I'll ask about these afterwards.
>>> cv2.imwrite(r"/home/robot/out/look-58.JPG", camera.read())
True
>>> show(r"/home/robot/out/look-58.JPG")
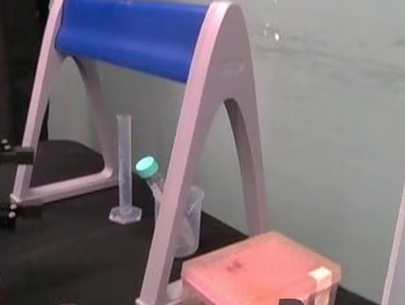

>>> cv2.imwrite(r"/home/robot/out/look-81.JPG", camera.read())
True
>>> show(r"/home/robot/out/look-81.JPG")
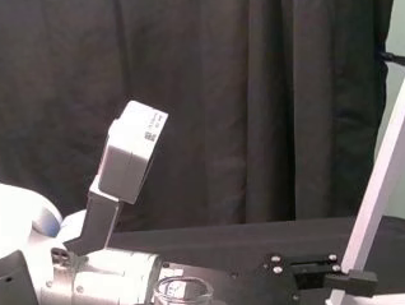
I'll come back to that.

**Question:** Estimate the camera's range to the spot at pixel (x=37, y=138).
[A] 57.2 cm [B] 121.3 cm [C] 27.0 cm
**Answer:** [B]

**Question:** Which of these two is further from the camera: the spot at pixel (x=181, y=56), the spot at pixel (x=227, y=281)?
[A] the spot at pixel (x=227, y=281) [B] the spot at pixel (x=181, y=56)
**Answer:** [B]

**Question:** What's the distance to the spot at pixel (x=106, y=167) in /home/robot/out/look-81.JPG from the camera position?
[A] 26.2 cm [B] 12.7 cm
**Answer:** [A]

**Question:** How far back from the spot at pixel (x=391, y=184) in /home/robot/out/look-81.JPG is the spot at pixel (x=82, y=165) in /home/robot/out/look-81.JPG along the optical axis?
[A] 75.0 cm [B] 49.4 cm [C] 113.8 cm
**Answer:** [A]

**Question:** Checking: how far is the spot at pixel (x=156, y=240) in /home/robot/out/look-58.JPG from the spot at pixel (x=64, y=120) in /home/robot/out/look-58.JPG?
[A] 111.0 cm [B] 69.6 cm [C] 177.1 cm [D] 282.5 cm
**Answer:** [A]

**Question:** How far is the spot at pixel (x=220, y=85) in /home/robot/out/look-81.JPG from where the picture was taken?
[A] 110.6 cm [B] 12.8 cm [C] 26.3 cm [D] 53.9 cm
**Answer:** [A]

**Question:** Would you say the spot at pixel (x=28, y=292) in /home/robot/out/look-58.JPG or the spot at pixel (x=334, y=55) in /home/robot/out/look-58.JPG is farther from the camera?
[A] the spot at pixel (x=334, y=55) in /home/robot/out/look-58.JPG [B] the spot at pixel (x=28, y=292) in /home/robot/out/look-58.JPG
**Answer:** [A]

